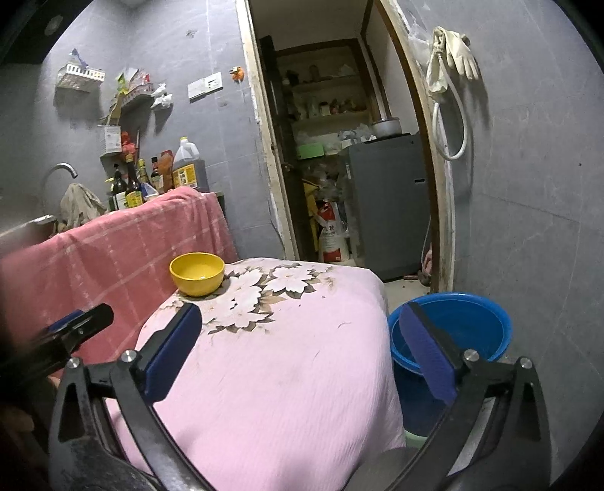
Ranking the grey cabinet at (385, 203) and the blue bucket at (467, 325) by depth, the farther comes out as the grey cabinet.
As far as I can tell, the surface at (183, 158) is 30 inches from the camera.
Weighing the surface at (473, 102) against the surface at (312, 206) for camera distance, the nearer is the surface at (473, 102).
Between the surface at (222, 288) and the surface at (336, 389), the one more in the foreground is the surface at (336, 389).
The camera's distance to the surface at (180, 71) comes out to 31 inches.
